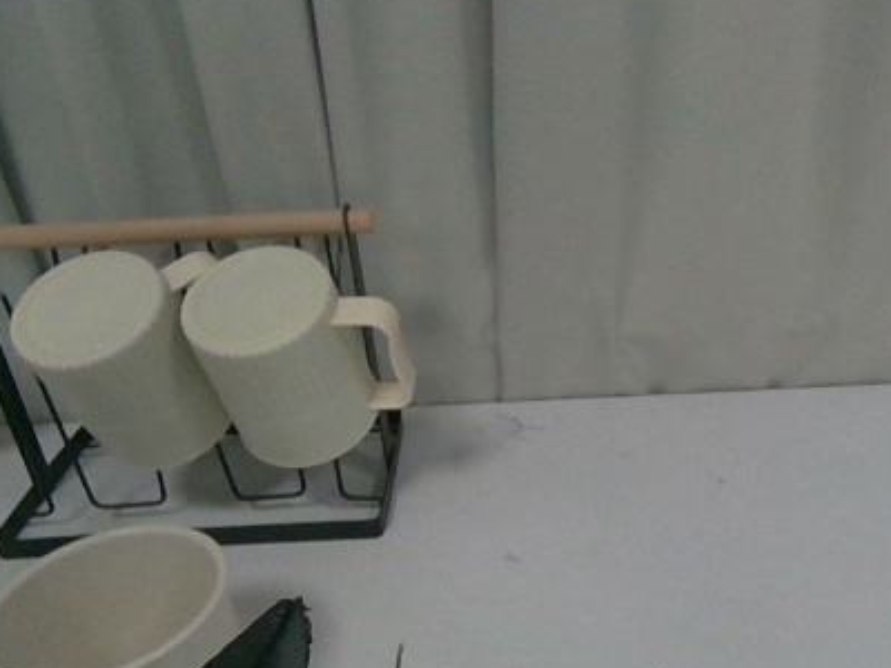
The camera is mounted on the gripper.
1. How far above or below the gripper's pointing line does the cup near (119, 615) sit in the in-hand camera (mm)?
216mm down
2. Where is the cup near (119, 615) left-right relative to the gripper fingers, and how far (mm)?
212mm left
